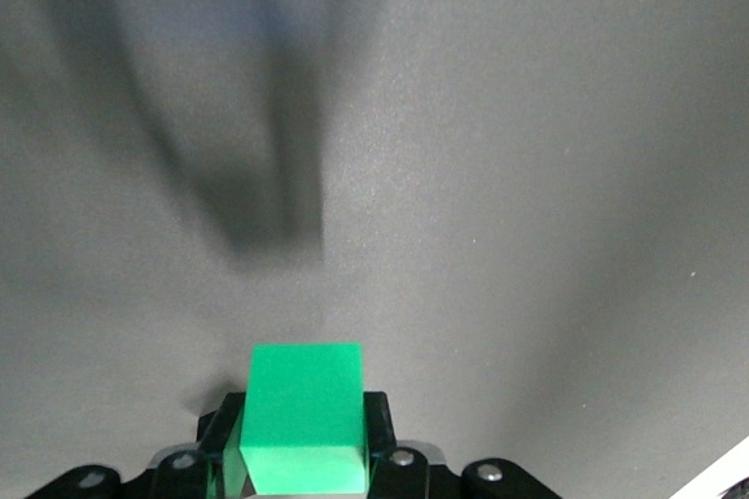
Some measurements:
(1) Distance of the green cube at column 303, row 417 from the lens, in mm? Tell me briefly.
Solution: The green cube at column 303, row 417 has a depth from the camera of 141mm.
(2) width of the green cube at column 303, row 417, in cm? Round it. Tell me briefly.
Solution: The width across the green cube at column 303, row 417 works out to 3cm.
